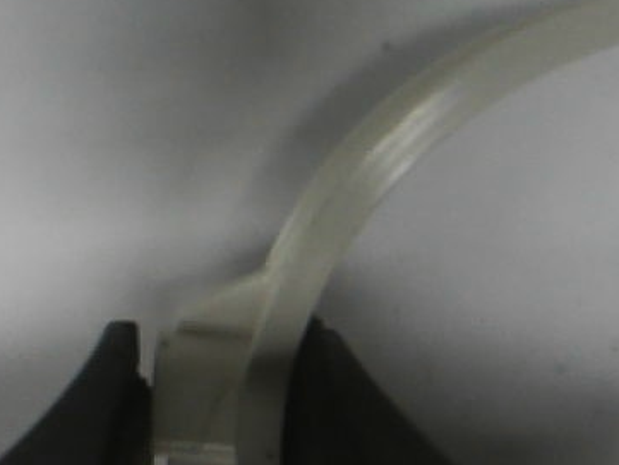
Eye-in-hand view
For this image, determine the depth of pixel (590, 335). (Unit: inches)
6 in
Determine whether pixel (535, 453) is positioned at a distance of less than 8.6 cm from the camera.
no
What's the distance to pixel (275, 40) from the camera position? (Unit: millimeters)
135 mm
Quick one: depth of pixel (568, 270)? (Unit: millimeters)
151 mm
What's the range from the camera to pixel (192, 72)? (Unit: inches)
5 in
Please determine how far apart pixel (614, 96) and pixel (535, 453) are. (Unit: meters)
0.06 m
